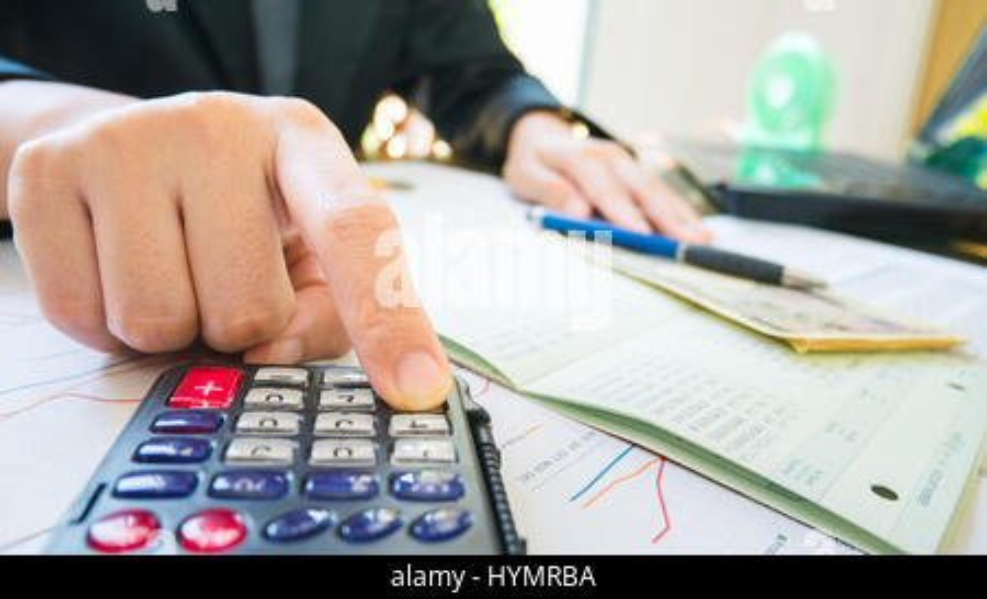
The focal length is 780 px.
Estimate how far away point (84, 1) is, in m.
0.395
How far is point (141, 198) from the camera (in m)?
0.189
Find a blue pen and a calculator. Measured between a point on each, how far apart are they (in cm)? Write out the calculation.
Blue pen: at (681, 251), depth ≈ 34.9 cm
Calculator: at (292, 470), depth ≈ 15.8 cm
Gap across the image ≈ 13.7 cm
Depth gap = 34.9 - 15.8 = 19.1 cm
Distance = √(gap across the image² + depth gap²) = √(13.7² + 19.1²) = 23.5 cm
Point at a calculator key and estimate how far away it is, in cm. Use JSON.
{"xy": [156, 483], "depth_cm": 15.0}
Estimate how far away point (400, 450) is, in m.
0.167
